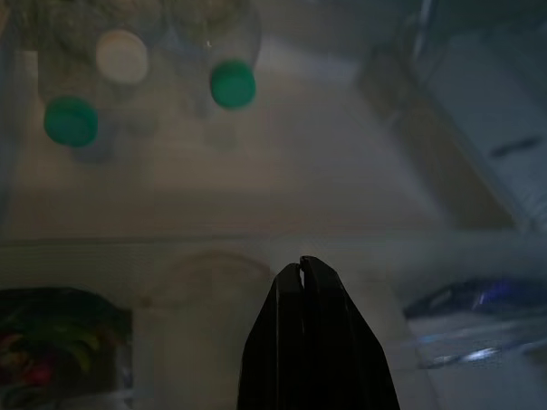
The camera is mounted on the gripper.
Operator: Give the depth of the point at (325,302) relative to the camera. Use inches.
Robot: 3
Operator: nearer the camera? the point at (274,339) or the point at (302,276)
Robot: point at (274,339)
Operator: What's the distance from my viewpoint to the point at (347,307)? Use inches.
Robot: 3
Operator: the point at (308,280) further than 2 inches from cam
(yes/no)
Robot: yes
